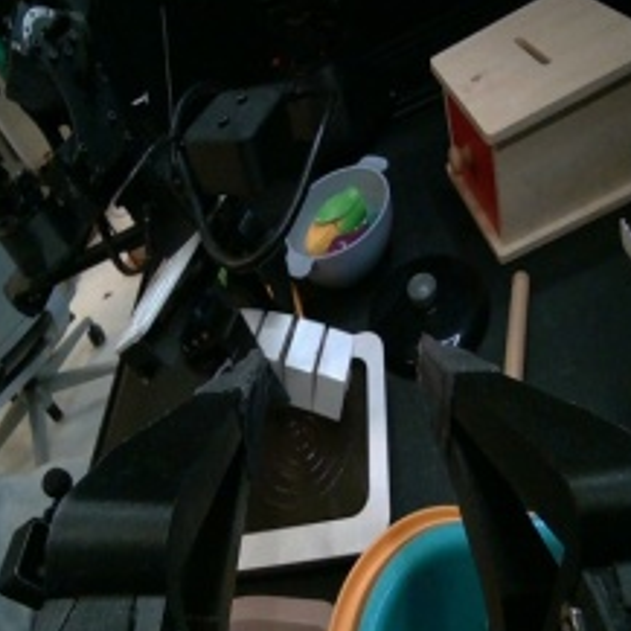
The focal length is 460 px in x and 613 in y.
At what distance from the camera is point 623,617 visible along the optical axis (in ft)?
0.22

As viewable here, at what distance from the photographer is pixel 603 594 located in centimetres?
6.8

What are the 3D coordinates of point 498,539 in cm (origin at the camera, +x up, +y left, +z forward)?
(-4.0, -4.3, 10.7)

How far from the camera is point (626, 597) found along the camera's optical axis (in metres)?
0.07

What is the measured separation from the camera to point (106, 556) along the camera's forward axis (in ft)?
0.23

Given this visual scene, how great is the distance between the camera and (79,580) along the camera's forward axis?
0.231ft

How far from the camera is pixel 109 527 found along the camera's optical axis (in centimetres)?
7.2

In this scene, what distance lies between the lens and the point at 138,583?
0.231ft

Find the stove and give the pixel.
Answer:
[327,466]

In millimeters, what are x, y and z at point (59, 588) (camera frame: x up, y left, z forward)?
(-32, 39, 71)

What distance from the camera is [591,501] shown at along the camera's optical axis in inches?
2.80
